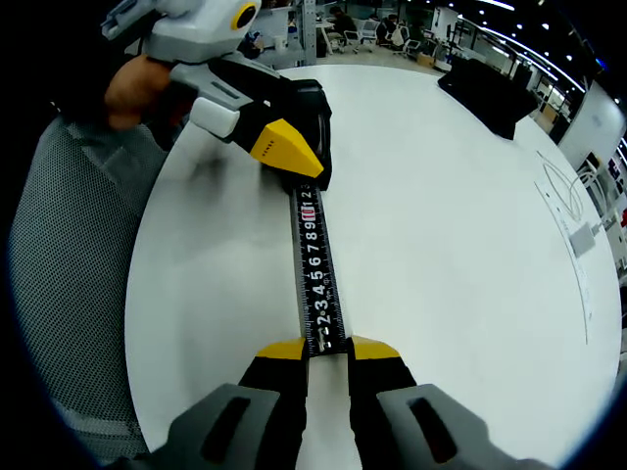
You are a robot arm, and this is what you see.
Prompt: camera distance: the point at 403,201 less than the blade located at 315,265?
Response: nope

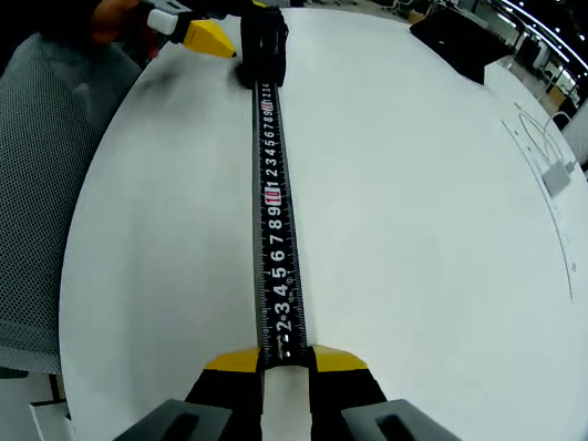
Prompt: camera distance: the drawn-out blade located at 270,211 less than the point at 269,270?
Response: nope

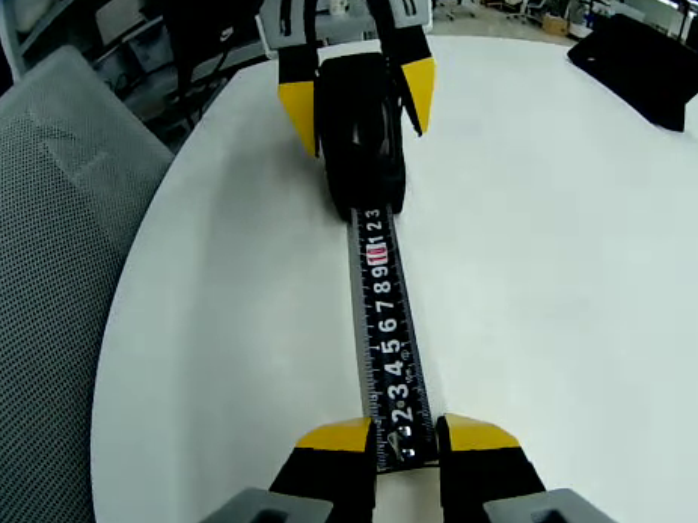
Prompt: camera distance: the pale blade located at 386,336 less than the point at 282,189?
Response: yep

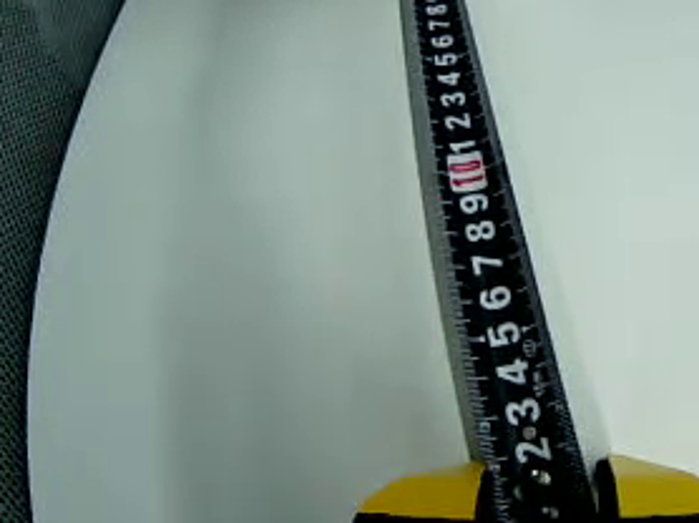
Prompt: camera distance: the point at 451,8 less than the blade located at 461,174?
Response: nope

